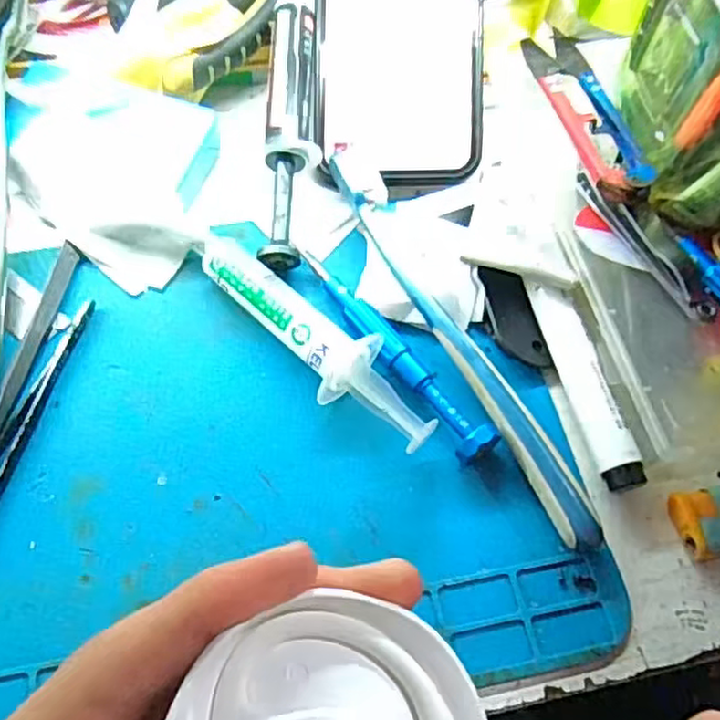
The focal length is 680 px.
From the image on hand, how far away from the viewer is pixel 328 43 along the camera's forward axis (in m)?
0.308

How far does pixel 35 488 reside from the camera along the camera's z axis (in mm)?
235

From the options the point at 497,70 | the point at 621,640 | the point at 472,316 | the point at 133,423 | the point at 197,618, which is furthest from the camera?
the point at 497,70

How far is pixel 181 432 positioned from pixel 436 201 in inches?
5.60

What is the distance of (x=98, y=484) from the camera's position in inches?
9.44

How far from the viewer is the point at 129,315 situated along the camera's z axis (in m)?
0.273

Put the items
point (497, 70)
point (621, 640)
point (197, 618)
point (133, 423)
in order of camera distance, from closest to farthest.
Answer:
point (197, 618) < point (621, 640) < point (133, 423) < point (497, 70)

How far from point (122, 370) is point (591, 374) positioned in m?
0.177

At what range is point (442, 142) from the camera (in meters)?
0.303

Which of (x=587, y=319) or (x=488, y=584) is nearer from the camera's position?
(x=488, y=584)

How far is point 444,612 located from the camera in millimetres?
226

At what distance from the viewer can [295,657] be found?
0.441 ft

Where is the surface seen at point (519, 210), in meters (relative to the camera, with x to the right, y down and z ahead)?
(0.062, -0.058, 0.272)

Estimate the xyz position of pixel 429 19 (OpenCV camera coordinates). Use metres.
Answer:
(0.030, -0.150, 0.309)

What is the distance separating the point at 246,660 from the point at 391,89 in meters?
0.254

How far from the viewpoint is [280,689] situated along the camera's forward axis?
131 millimetres

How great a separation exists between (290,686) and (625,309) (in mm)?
204

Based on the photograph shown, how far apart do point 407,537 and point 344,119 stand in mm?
183

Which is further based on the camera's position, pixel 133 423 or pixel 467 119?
pixel 467 119

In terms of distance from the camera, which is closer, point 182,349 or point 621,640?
point 621,640

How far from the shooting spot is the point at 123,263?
0.919 feet

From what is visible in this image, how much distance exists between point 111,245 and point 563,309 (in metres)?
0.183

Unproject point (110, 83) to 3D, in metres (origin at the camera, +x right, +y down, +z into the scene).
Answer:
(-0.110, -0.122, 0.301)
